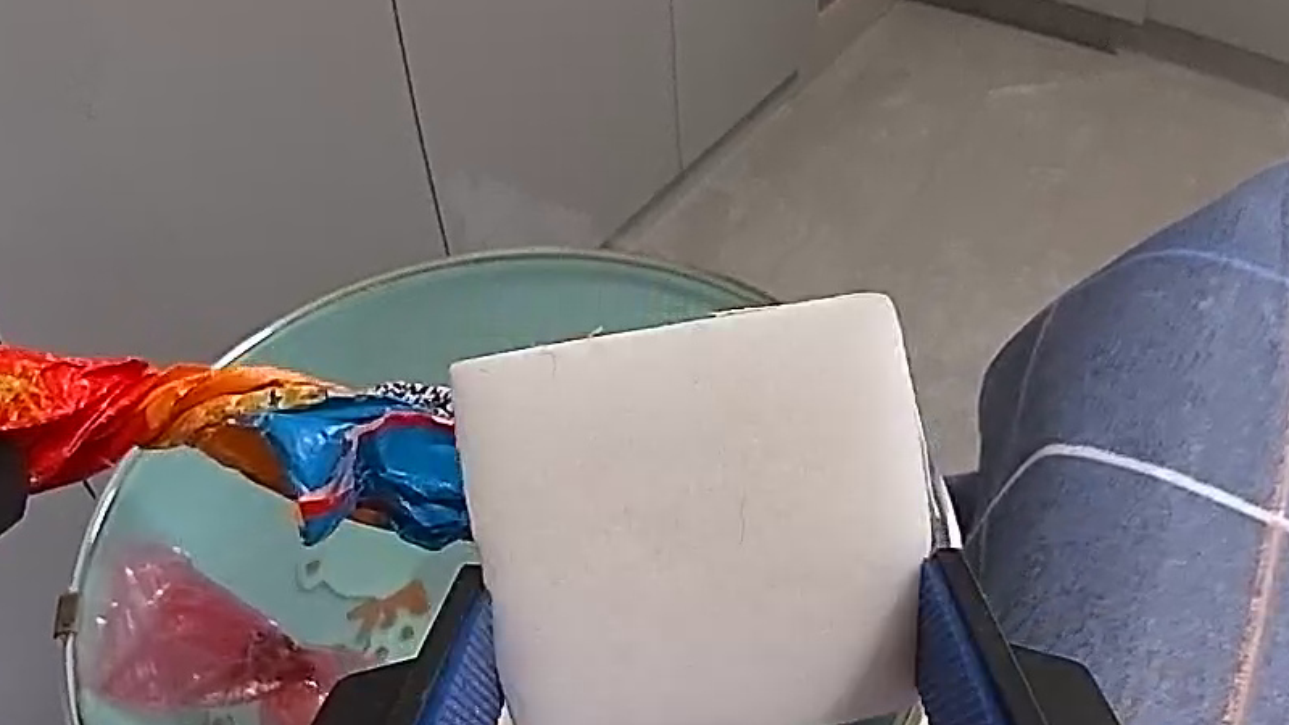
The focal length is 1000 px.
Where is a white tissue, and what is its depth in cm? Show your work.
Location: (698, 508)
Endpoints: (486, 576), (926, 495)
Size in the image = √((926 - 486)² + (576 - 495)²) = 447 px
Real size ≈ 5.4 cm
Distance from the camera = focal length × real size / size in the image = 1000 × 5.4 / 447 = 12.1 cm
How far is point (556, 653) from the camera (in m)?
0.113
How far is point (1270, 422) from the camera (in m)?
0.218
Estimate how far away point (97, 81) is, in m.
0.529
